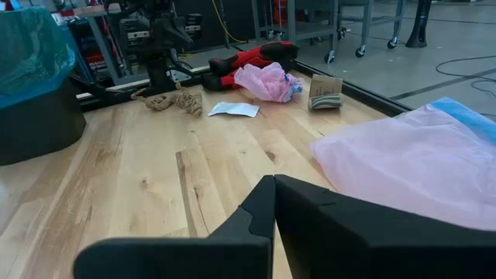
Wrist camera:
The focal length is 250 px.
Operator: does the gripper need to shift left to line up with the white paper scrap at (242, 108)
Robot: yes
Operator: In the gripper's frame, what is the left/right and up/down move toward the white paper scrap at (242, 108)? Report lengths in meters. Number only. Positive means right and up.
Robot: [-0.026, -0.066]
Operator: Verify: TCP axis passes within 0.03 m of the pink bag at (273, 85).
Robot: no
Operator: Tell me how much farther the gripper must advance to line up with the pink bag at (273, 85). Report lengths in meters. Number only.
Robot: 0.430
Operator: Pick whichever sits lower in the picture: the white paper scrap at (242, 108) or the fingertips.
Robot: the fingertips
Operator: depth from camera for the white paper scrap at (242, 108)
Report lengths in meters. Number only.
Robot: 0.527
